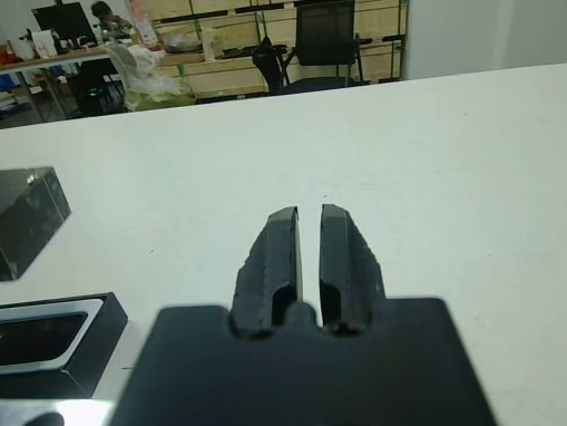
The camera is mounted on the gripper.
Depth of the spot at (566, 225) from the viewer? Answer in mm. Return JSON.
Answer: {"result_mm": 204}
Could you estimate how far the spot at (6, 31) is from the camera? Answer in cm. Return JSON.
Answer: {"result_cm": 373.4}
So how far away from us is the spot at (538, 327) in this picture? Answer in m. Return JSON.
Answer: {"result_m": 0.146}
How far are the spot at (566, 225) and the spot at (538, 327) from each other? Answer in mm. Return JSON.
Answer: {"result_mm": 98}
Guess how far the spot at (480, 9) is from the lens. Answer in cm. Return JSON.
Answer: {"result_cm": 214.3}
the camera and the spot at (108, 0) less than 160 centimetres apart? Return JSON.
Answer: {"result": false}
